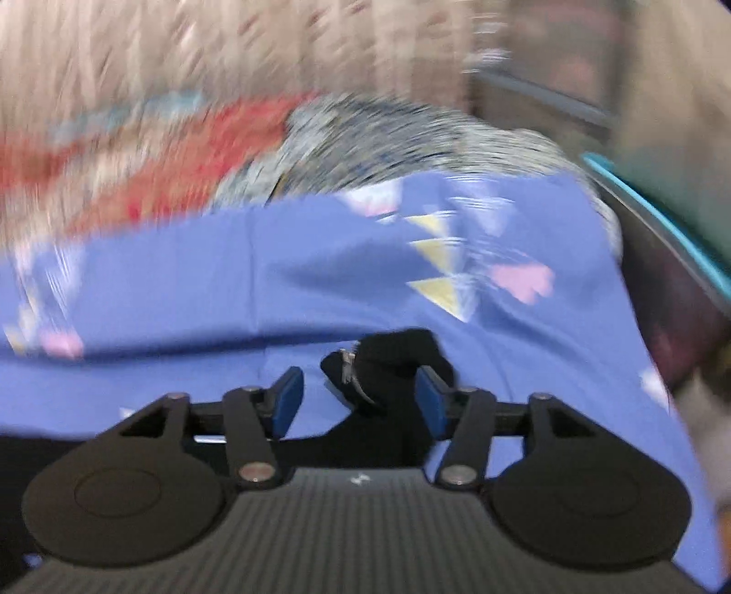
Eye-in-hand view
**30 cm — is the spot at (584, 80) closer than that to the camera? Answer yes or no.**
no

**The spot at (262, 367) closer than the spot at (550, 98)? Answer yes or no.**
yes

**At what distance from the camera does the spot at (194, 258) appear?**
38.1 cm

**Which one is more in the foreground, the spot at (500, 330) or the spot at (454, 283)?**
the spot at (500, 330)

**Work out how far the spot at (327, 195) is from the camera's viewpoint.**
42.2 cm

